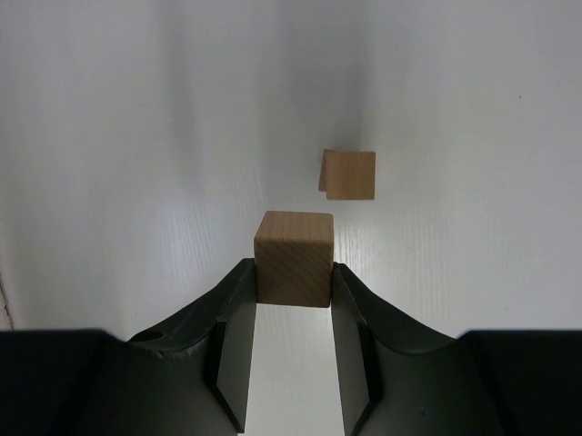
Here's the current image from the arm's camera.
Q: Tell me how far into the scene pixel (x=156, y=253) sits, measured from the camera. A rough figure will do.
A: ~33 cm
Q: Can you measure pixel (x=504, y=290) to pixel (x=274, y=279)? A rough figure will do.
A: ~26 cm
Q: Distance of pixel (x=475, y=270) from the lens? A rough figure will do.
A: ~31 cm
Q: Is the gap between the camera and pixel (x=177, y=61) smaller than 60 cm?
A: yes
